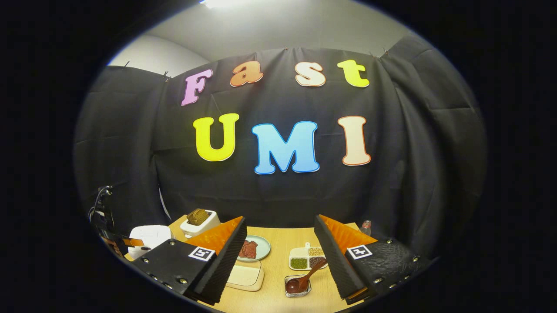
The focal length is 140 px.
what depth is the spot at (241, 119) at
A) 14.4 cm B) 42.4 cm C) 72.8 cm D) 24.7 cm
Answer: C)
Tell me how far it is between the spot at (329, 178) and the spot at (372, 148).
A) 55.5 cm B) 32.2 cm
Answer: B)
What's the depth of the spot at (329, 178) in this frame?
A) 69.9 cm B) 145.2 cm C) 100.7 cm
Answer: A)
